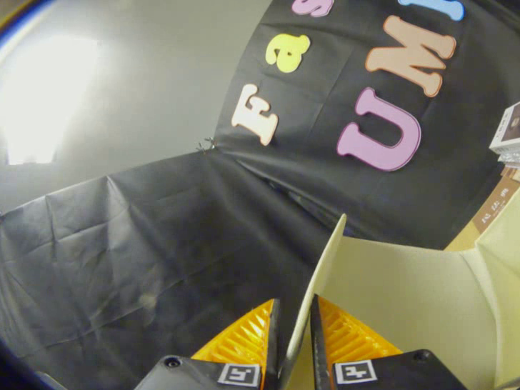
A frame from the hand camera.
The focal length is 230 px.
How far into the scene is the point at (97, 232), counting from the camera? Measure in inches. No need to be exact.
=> Close to 27 in.
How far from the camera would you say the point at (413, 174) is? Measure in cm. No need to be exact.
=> Its depth is about 79 cm.
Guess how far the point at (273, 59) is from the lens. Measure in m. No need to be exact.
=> Approximately 1.06 m.
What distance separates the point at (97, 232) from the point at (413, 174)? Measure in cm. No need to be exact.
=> Roughly 124 cm in a straight line.
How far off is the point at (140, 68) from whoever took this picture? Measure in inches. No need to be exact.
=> That's 44 in.
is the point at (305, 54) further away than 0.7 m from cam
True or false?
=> True
